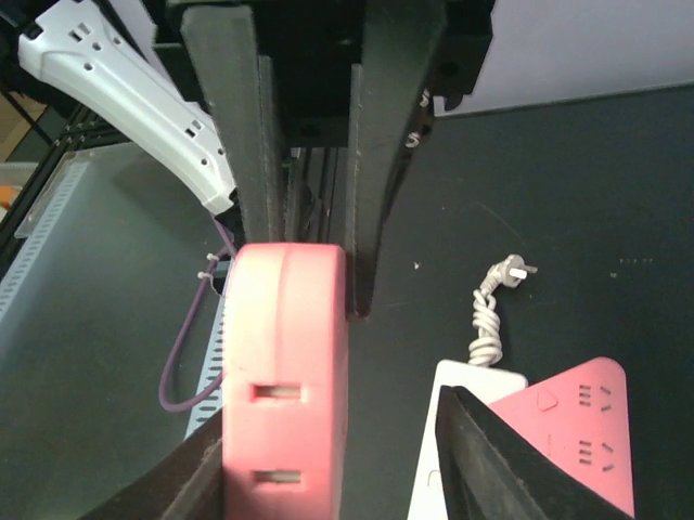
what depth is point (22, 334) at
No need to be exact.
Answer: 566 mm.
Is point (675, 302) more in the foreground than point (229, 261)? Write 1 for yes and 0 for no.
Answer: 1
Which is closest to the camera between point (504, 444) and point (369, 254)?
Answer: Point (504, 444) is nearer.
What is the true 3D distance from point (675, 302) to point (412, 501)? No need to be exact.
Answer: Close to 309 mm.
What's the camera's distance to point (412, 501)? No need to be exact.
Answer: About 334 mm.
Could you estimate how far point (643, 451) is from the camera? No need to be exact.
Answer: Close to 342 mm.
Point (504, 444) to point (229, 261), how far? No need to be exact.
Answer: ~508 mm
